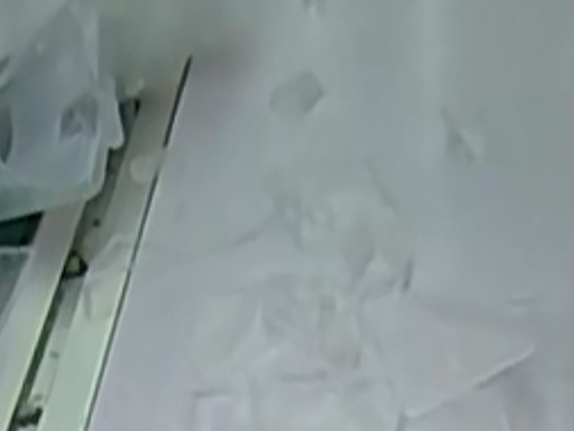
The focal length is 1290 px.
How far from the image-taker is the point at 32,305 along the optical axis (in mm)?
465

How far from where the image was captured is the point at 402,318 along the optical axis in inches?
16.55

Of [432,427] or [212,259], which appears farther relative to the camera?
[212,259]

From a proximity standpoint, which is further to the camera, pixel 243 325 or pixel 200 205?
pixel 200 205

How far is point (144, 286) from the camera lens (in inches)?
18.15

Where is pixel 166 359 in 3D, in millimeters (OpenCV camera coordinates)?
(-40, 48, 425)

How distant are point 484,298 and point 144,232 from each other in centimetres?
13.6

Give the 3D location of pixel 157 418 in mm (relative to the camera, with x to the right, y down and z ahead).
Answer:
(-40, 62, 396)

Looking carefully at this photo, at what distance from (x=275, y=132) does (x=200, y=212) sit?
0.200 ft

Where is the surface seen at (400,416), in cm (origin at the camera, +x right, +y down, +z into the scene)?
(3.4, 6.0, 38.6)

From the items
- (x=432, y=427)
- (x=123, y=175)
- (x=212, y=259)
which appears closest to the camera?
(x=432, y=427)

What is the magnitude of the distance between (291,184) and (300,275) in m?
0.07

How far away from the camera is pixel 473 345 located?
1.318ft

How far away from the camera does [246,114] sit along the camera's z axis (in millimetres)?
553

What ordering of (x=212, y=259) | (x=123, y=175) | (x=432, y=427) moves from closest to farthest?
(x=432, y=427) → (x=212, y=259) → (x=123, y=175)

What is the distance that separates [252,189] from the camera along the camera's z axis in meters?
0.51

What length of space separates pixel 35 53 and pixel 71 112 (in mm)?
28

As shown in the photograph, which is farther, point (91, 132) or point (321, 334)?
point (91, 132)

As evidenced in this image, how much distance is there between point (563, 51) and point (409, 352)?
45.1 centimetres

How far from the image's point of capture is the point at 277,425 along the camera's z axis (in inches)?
15.05

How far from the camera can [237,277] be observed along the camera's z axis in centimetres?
46.2

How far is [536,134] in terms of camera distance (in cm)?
97.1

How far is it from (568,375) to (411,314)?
0.06 meters
